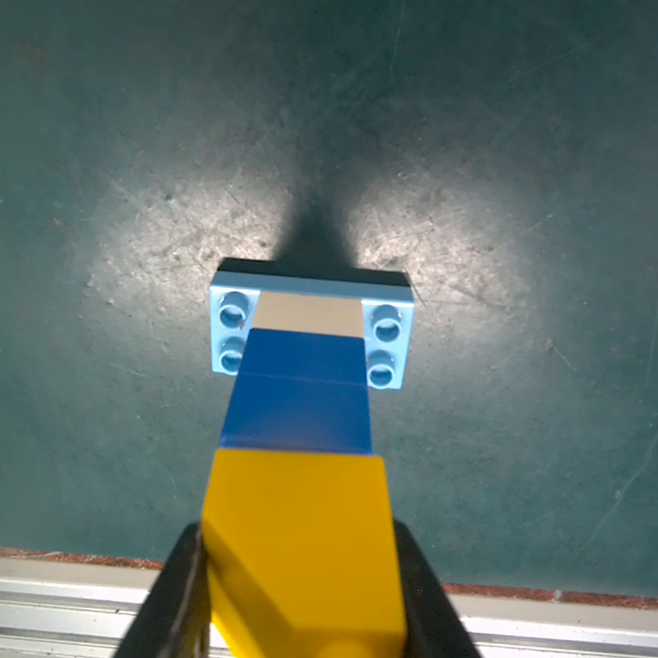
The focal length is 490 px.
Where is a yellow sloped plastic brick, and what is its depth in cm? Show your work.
Pixel: (298, 528)
Endpoints: (211, 595), (398, 574)
Size in pixels = sqrt((398 - 211)^2 + (595 - 574)^2) = 188 px
Actual size ≈ 3.2 cm
Depth = focal length * actual size / size in pixels = 490 * 3.2 / 188 = 8.3 cm
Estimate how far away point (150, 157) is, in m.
0.149
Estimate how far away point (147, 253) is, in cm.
16.3
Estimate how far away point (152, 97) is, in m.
0.142
